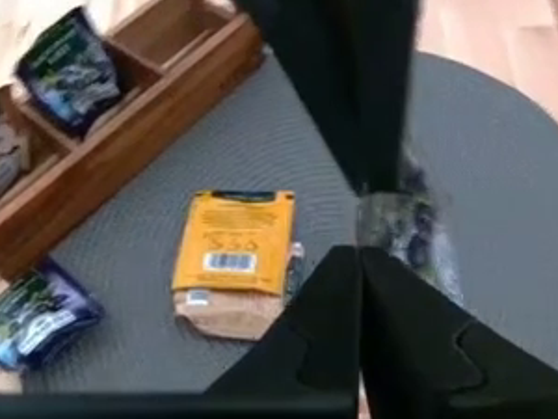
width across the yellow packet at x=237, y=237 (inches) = 2.7
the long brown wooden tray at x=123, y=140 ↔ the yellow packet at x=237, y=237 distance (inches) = 3.8
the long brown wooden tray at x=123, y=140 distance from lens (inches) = 15.3
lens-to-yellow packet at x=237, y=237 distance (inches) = 14.6
